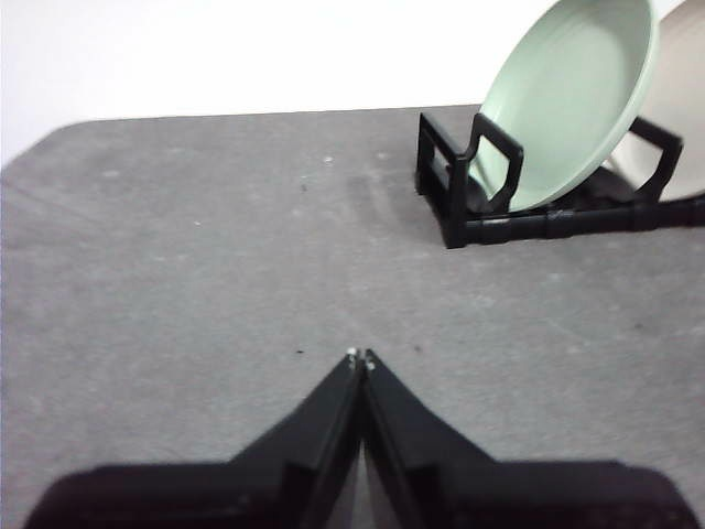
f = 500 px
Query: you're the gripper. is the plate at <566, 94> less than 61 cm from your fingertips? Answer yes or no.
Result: yes
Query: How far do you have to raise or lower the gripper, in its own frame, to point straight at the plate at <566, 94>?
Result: 5.8 cm up
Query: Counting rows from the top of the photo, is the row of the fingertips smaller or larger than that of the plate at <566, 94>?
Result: larger
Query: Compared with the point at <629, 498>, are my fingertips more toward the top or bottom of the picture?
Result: top
